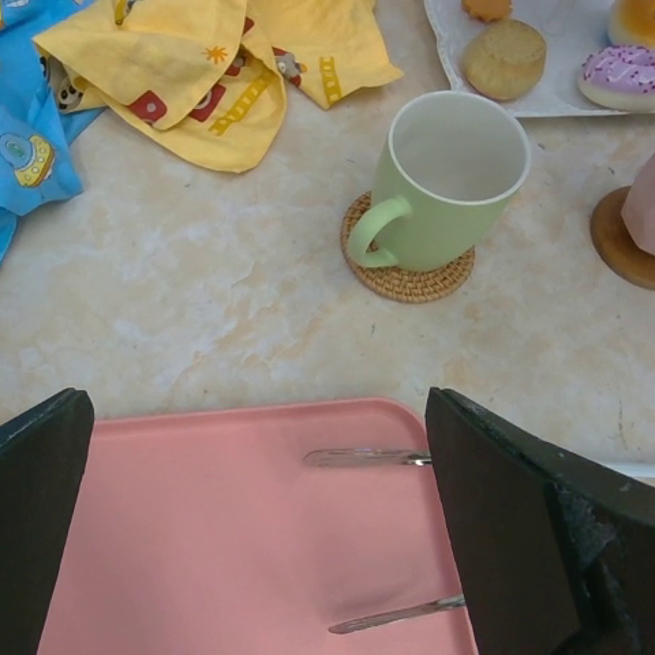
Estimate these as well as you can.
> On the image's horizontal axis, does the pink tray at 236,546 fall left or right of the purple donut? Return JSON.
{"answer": "left"}
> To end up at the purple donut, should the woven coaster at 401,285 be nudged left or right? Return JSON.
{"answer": "right"}
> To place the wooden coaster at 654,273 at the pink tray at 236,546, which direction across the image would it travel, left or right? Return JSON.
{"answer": "left"}
